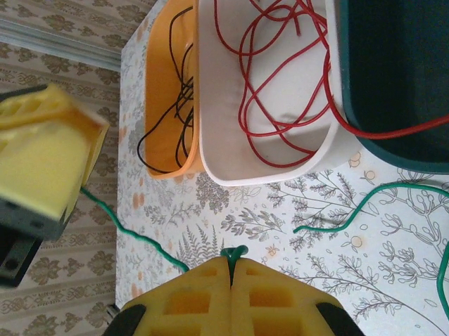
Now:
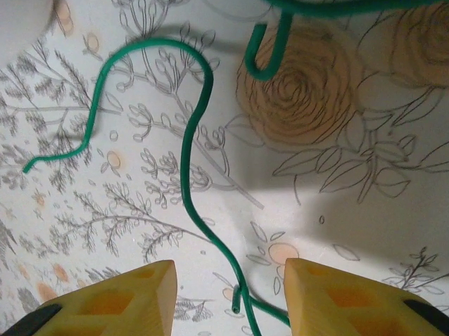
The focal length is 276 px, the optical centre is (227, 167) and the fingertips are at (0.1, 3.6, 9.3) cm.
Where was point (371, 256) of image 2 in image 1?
out of view
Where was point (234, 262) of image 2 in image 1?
out of view
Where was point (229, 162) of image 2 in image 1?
out of view
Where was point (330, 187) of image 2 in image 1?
out of view
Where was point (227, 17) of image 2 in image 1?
out of view
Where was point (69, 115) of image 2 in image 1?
[330, 207]
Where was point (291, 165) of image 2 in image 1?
out of view
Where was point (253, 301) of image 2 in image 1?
out of view
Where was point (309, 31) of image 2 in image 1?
out of view
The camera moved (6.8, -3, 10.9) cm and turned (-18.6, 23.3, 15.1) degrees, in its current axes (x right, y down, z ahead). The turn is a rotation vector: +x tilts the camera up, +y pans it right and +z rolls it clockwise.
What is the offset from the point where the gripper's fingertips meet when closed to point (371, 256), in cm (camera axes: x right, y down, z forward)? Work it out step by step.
Same point in image 1: out of view, so can't triangulate
Estimated depth ≈ 9.4 cm
Right of the camera = (x - centre x) × depth / focal length = (371 - 227) × 9.4 / 276 = 4.9 cm
Down from the camera = (y - centre y) × depth / focal length = (256 - 167) × 9.4 / 276 = 3.0 cm
Offset = (right, down, depth) - fingertips = (4.9, 3.0, 9.4) - (0.1, 3.6, 9.3) = (4.8, -0.6, 0.1) cm
Between the fingers? maybe
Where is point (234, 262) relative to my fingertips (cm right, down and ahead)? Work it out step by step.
Same point in image 1: out of view, so can't triangulate
Estimated depth ≈ 12.3 cm
Right of the camera = (x - centre x) × depth / focal length = (234 - 227) × 12.3 / 276 = 0.3 cm
Down from the camera = (y - centre y) × depth / focal length = (262 - 167) × 12.3 / 276 = 4.2 cm
Offset = (right, down, depth) - fingertips = (0.3, 4.2, 12.3) - (0.1, 3.6, 9.3) = (0.2, 0.6, 3.0) cm
Between the fingers? no
